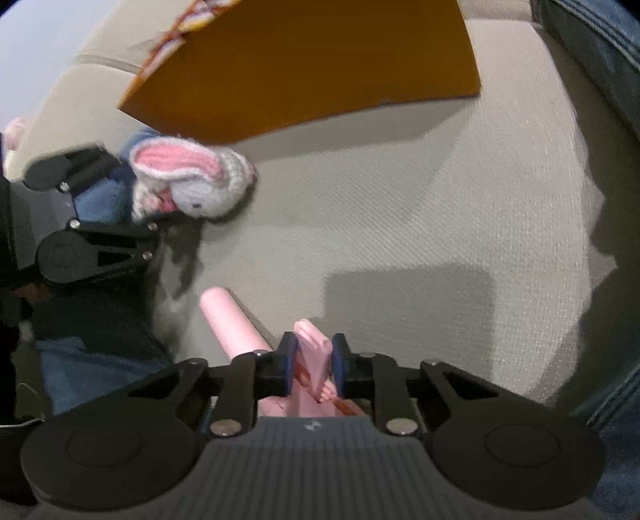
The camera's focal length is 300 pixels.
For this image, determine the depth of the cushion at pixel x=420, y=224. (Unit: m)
0.140
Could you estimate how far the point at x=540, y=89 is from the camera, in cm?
11.5
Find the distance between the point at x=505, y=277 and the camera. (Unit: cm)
11.2
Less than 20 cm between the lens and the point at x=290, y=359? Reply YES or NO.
YES
